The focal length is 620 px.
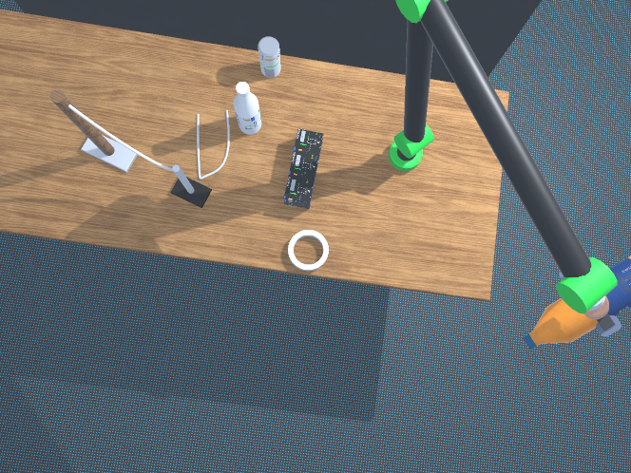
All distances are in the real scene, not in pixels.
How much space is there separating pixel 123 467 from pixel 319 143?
1.28 metres

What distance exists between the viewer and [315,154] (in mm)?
1578

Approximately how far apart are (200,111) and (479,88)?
86.0 centimetres

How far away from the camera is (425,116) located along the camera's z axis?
1395 millimetres

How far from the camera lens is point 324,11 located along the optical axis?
1782 mm

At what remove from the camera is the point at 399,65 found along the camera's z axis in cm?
202.6

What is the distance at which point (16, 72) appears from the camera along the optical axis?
5.460 feet

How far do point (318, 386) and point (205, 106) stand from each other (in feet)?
3.35

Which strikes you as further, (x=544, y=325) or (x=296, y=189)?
(x=296, y=189)

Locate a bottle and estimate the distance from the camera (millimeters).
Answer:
(247,109), 1501 millimeters

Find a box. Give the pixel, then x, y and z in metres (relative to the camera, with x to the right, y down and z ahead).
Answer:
(303, 168), at (-0.029, -0.170, 1.571)

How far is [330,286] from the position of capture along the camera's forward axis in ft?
7.22

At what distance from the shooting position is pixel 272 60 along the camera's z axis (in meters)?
1.58

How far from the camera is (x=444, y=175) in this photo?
64.94 inches

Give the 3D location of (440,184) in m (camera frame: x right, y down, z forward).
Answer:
(0.332, -0.138, 1.644)

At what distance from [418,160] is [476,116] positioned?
57.5 cm

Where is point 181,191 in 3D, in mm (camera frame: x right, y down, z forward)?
(-341, -115, 1606)

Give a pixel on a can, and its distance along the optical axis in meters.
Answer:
(269, 56), 1.556 meters

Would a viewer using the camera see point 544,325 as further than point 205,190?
No
